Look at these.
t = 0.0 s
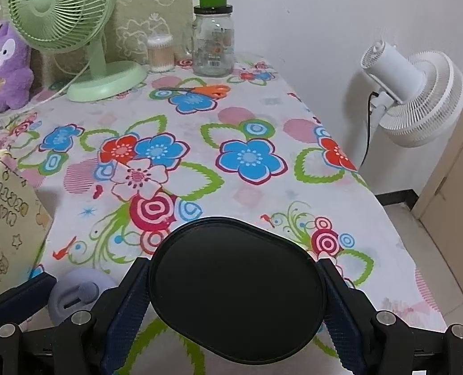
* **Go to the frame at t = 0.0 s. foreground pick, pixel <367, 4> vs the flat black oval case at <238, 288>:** The flat black oval case at <238, 288>
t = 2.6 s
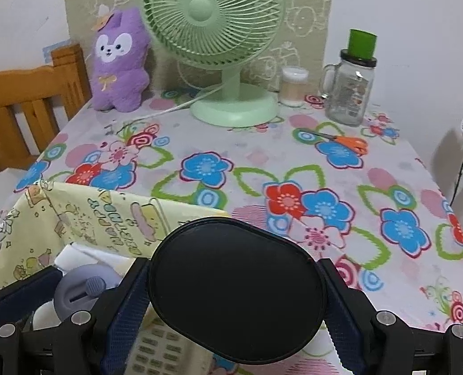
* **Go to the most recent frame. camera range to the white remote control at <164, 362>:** 174 mm
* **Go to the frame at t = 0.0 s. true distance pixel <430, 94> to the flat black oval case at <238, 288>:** 651 mm
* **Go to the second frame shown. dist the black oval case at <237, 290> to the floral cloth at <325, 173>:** 322 mm
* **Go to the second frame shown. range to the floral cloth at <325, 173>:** 388 mm
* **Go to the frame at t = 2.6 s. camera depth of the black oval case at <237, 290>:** 102 mm
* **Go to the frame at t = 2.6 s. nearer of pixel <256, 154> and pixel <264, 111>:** Pixel <256, 154>
